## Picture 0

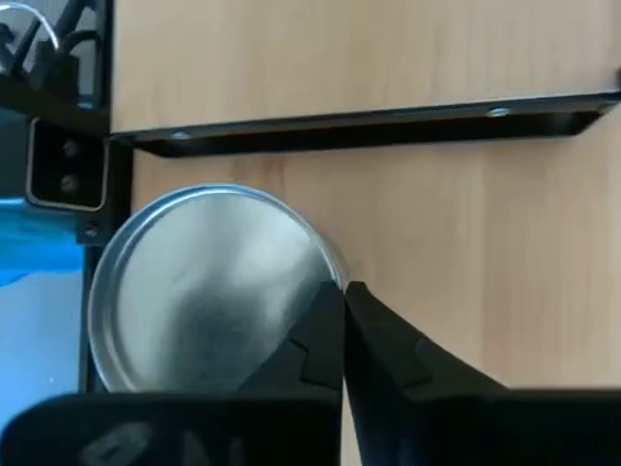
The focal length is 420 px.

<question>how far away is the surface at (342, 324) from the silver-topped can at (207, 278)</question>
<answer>Roughly 5.7 centimetres in a straight line.</answer>
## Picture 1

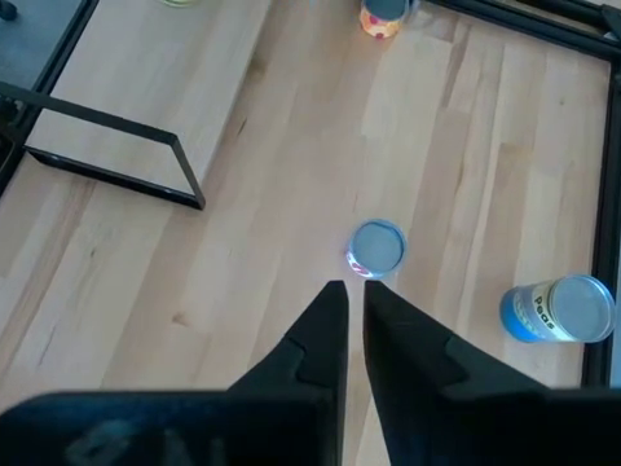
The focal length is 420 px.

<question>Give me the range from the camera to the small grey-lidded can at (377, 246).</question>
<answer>I'd say 48.9 centimetres.</answer>
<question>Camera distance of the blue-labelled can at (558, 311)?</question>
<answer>I'd estimate 41.9 centimetres.</answer>
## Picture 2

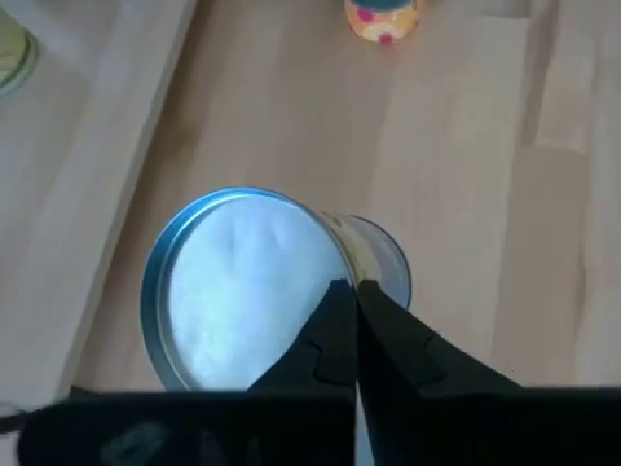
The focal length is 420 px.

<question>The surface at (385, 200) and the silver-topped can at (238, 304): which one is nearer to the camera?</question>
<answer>The closer one is the silver-topped can at (238, 304).</answer>
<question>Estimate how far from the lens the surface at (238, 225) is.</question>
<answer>Estimated at 12.3 centimetres.</answer>
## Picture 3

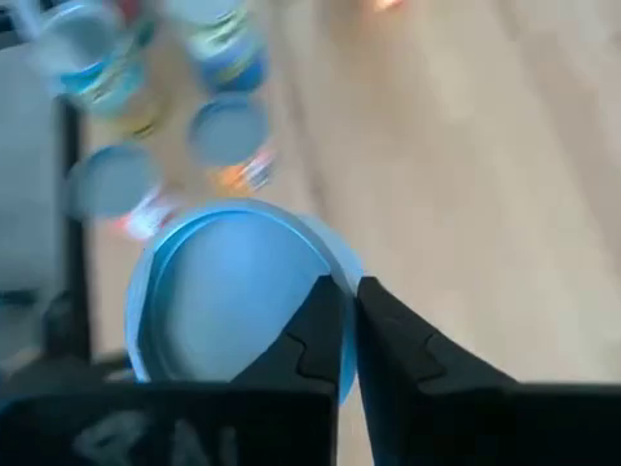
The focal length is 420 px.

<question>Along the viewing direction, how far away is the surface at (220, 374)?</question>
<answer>About 11.8 centimetres.</answer>
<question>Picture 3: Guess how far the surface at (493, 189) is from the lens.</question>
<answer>It's 40.2 centimetres away.</answer>
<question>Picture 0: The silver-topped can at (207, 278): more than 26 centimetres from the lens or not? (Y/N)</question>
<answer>N.</answer>
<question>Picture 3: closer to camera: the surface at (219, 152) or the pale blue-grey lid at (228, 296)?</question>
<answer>Looks like the pale blue-grey lid at (228, 296).</answer>
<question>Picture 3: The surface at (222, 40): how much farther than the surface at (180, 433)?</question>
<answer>About 29.4 centimetres further away.</answer>
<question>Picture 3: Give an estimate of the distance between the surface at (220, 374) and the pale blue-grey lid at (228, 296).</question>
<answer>Looks like 2.2 centimetres.</answer>
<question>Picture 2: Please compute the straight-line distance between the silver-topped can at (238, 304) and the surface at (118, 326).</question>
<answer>About 22.8 centimetres.</answer>
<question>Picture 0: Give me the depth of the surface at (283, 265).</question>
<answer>11.9 centimetres.</answer>
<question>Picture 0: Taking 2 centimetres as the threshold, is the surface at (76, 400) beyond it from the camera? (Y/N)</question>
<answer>Y.</answer>
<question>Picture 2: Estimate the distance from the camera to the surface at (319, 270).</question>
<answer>Close to 11.4 centimetres.</answer>
